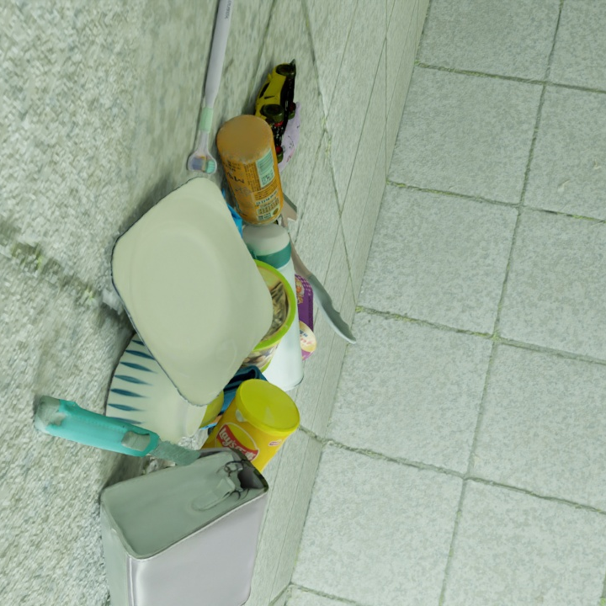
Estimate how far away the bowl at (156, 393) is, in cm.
69.6
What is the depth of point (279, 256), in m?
0.923
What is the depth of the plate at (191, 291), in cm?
66.4
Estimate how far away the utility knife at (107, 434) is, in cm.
61.4
